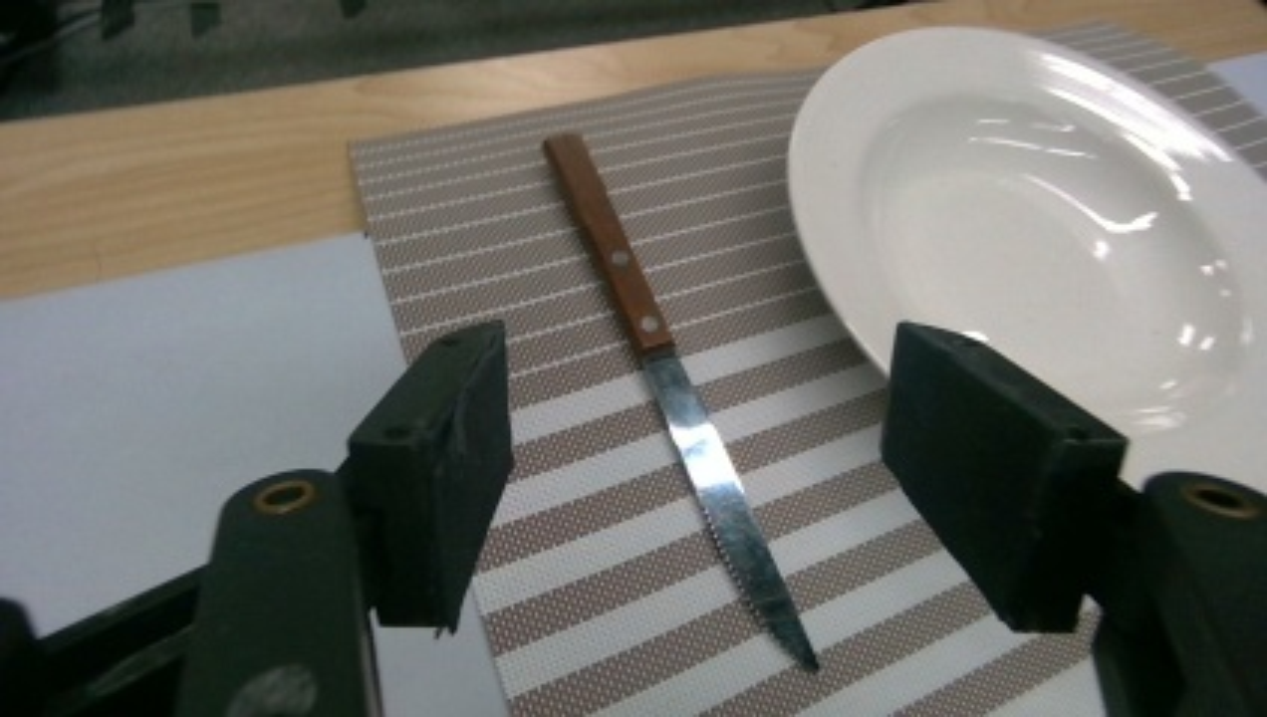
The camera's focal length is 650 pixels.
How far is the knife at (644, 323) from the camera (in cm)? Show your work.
True size ≈ 19.7 cm
Edge pixels: (563, 136), (789, 657)
Apparent size = √((789 − 563)² + (657 − 136)²) = 568 px
Depth = focal length × true size ÷ apparent size = 650 × 19.7 ÷ 568 = 22.5 cm
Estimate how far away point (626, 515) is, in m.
0.199
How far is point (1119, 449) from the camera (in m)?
0.070
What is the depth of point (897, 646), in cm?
19.3
